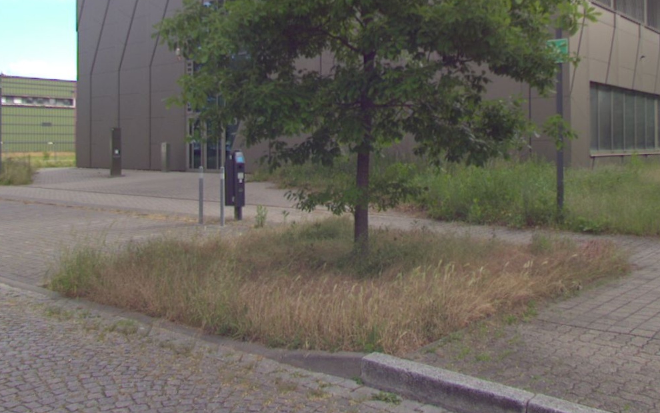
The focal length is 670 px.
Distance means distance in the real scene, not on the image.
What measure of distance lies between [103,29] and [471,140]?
3116 cm

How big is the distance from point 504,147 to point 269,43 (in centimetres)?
289

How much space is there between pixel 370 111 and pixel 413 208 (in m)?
6.97

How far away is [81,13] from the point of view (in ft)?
116

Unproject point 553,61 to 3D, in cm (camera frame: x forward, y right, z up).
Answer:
(666, 229, 144)

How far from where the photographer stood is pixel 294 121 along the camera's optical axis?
659cm

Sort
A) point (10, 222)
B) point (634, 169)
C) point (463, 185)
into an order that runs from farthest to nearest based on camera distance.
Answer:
point (634, 169) > point (10, 222) > point (463, 185)

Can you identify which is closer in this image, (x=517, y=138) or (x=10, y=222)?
(x=517, y=138)

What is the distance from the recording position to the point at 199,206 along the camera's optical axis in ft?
53.8

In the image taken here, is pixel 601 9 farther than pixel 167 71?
No

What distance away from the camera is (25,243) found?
11291 mm

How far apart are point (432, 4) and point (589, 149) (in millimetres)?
14709

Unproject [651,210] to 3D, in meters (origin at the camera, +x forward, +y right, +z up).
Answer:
(11.42, 5.50, -0.05)

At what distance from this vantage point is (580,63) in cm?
685

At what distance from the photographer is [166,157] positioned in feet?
97.9

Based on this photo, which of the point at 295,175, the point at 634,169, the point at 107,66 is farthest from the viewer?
the point at 107,66

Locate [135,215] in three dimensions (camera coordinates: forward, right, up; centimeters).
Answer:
(1504, -436, -18)

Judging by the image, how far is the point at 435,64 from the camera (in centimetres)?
634

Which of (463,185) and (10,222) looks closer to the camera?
(463,185)

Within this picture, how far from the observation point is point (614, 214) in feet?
36.6

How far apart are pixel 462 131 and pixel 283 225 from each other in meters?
4.75

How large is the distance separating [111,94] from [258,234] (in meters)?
26.3

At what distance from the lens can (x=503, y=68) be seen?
6548 millimetres
